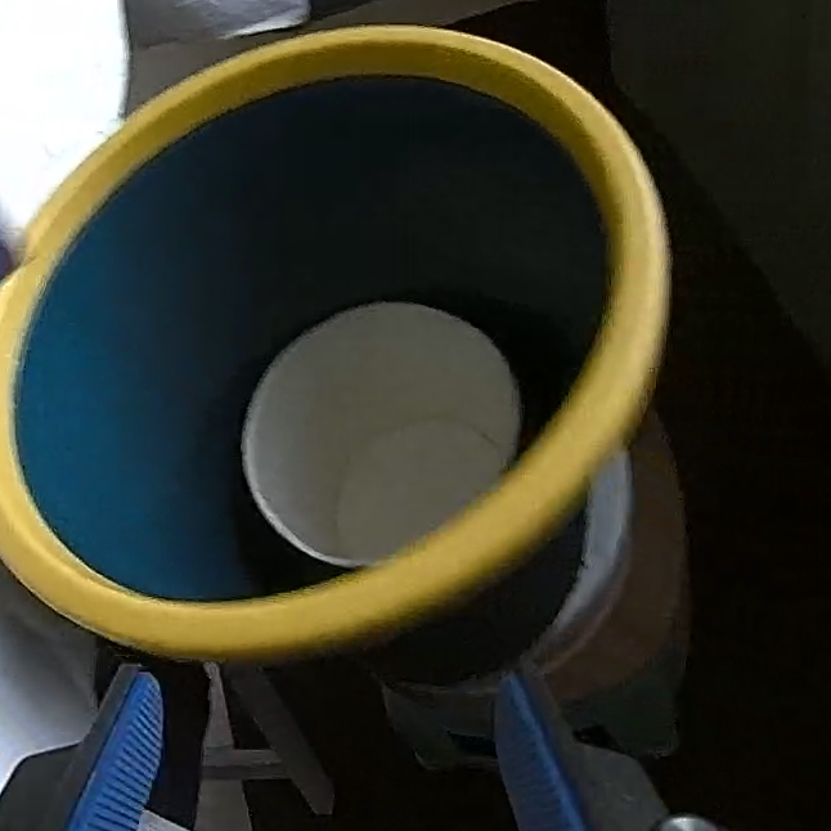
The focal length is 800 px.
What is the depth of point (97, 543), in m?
0.262
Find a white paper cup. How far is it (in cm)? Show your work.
Position in the image: (381, 422)
Opposite edges: (254, 501), (499, 351)
Apparent size = √((499 − 254)² + (501 − 351)²) = 287 px
Physical size ≈ 13.1 cm
Depth = focal length × physical size / apparent size = 800 × 13.1 / 287 = 36.5 cm
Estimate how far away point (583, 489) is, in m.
0.174
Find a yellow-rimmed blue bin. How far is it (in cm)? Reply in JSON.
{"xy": [309, 179], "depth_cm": 30.9}
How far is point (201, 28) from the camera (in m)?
0.514
